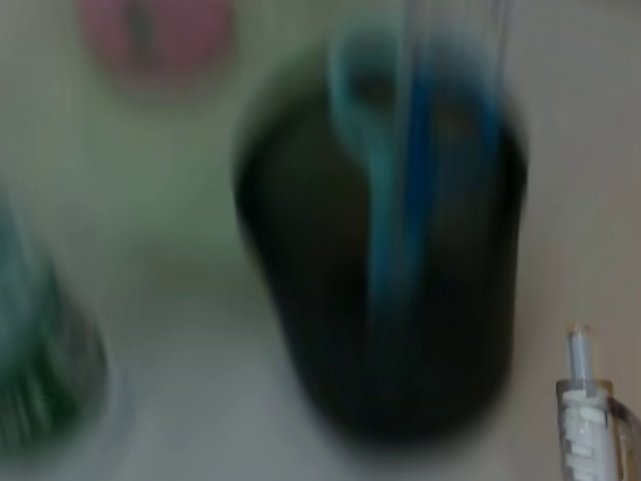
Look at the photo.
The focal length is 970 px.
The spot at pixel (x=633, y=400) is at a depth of 0.339 meters.
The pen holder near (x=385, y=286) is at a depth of 0.269 meters.
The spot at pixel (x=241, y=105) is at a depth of 0.429 meters.
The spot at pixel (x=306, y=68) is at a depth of 0.437 meters.
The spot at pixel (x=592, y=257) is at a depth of 0.374 meters.
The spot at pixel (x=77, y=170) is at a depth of 0.422 meters.
